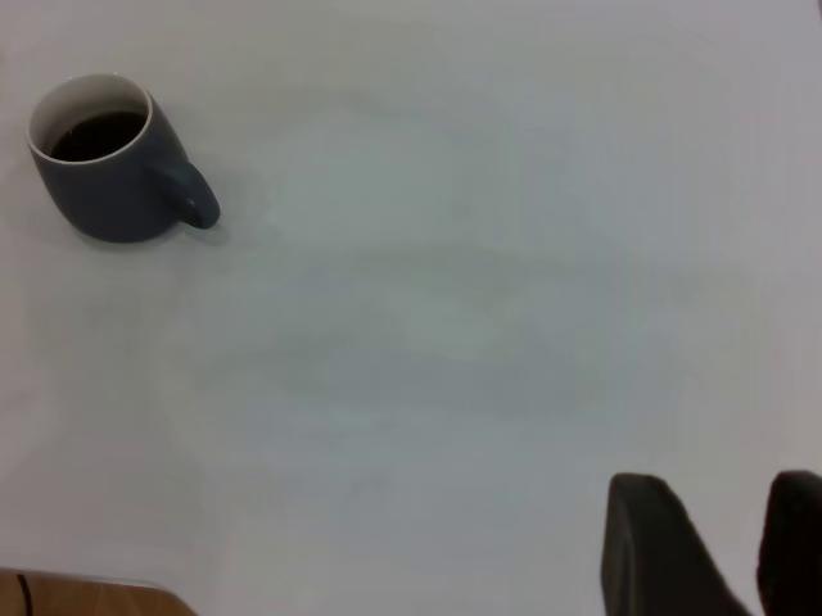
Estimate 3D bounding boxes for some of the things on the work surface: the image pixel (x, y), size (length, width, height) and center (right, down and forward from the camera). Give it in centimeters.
1. dark gray mug: [136, 191]; [10.5, 7.5, 9.4]; [-19.5, -9.9, 54.9] cm

